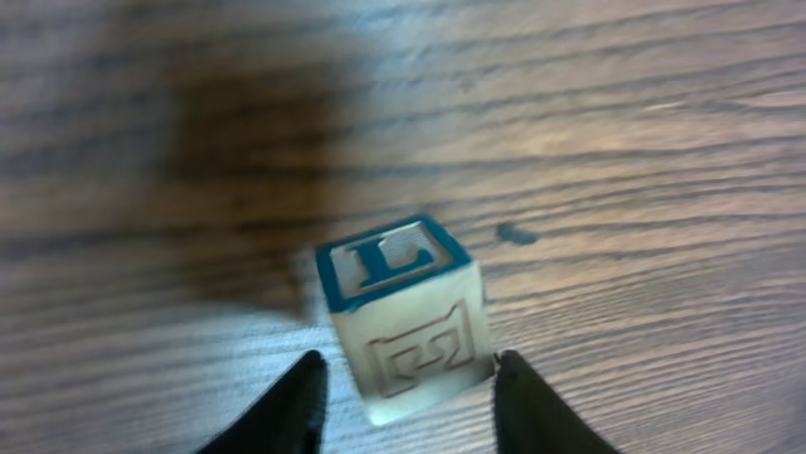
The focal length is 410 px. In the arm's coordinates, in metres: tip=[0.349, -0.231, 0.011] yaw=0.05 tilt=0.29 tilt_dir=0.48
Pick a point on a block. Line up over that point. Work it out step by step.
Block: pixel (398, 271)
Spot straight below the gripper: (399, 372)
Gap right in the image: about -0.002 m
Gap up in the image: about 0.028 m
Image right, in the arm's axes = (cos(yaw), sin(yaw)) = (cos(0.05), sin(0.05)) = (0.999, 0.050)
Image up, in the arm's axes = (-sin(yaw), cos(yaw)) = (-0.050, 0.999)
Move = gap right * image right + gap up * image up = -0.002 * (0.999, 0.050) + 0.028 * (-0.050, 0.999) = (-0.003, 0.028) m
Goal = tip + move = (0.349, -0.231) + (-0.003, 0.028) = (0.346, -0.203) m
Distance to move = sqrt((-0.003)^2 + 0.028^2) = 0.028 m
Lined up already (within 0.02 m)? 0.028 >= 0.02, so no
